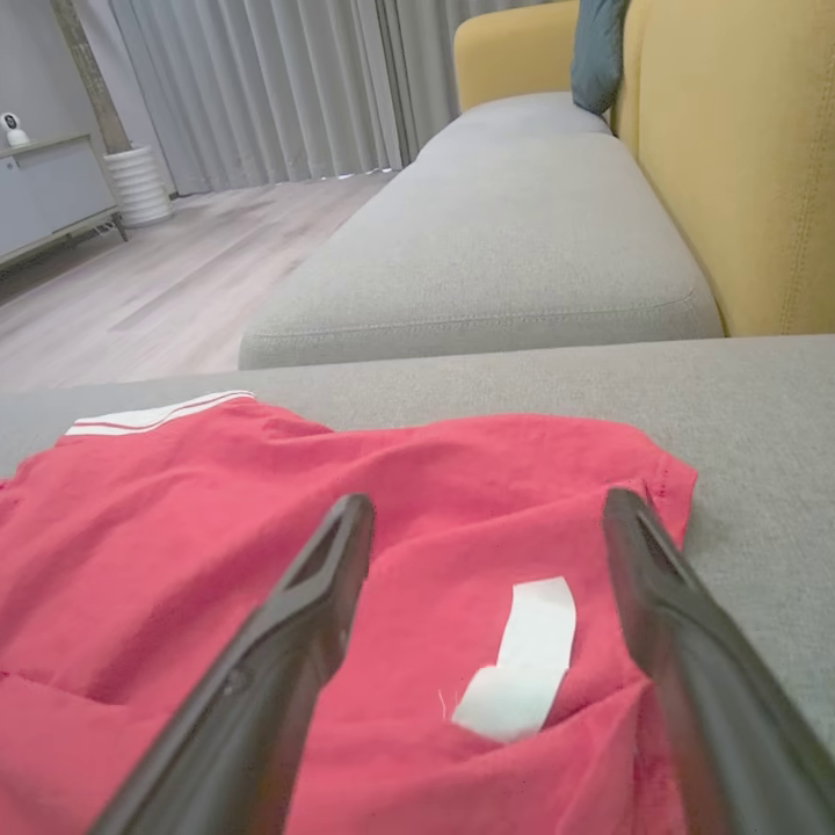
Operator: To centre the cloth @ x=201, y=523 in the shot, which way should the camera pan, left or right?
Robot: Left.
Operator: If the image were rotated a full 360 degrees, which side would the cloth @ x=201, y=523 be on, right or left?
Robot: Left.
